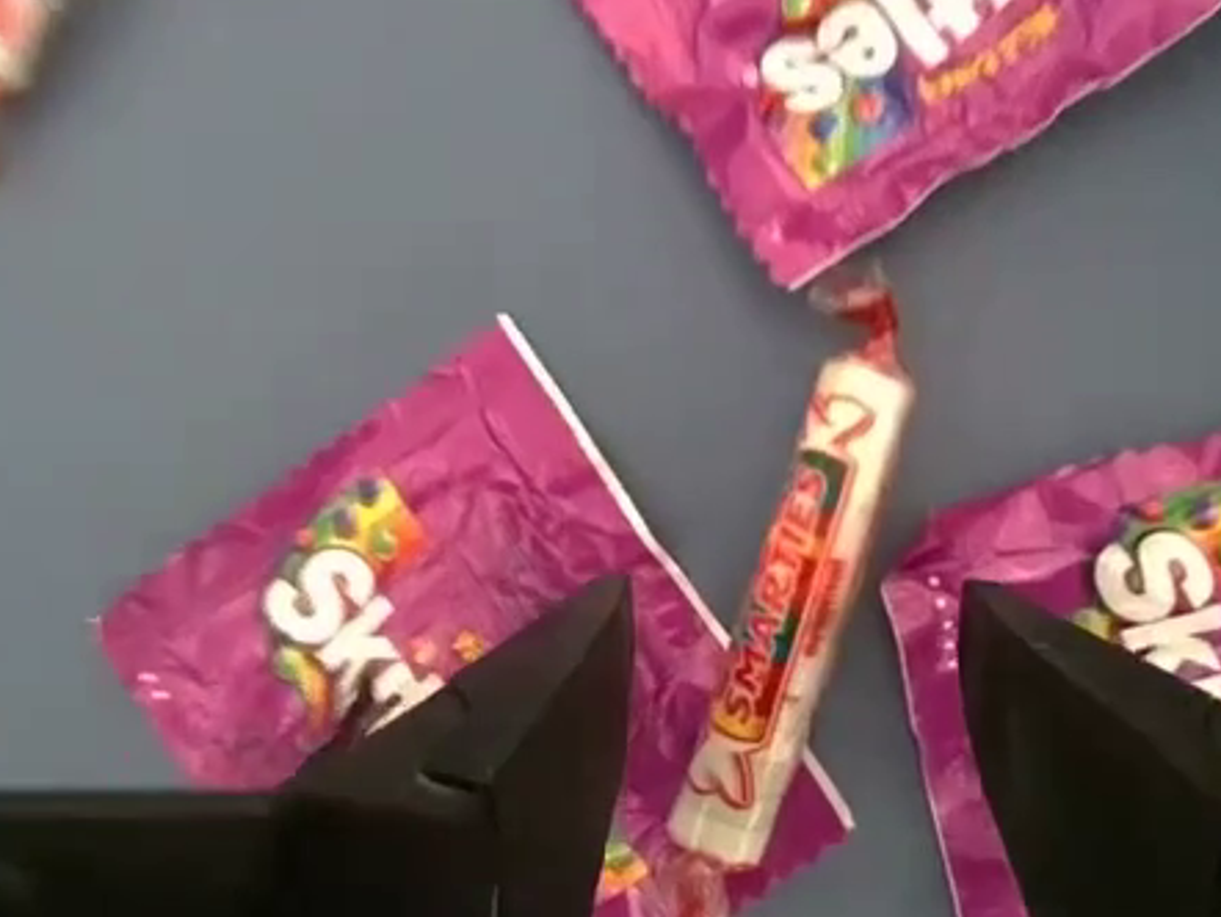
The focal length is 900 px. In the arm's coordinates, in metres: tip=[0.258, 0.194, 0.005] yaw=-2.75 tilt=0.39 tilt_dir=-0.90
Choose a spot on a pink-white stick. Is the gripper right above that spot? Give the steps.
Pink-white stick: at (791, 614)
Going straight down, the gripper lands at: (807, 609)
Error right in the picture ≈ -0.002 m
Error up in the picture ≈ -0.001 m
Picture right, in the arm's axes = (cos(yaw), sin(yaw)) = (cos(-2.75), sin(-2.75)) = (-0.924, -0.382)
Picture up, in the arm's axes = (-sin(yaw), cos(yaw)) = (0.382, -0.924)
Move = error right × picture right + error up × picture up = -0.002 × (-0.924, -0.382) + (-0.001) × (0.382, -0.924) = (0.001, 0.002) m
New position = tip + move = (0.258, 0.194) + (0.001, 0.002) = (0.259, 0.196) m
Length of the move = √(0.001² + 0.002²) = 0.002 m
Lined up (within 0.02 m)? 0.002 < 0.02, so yes
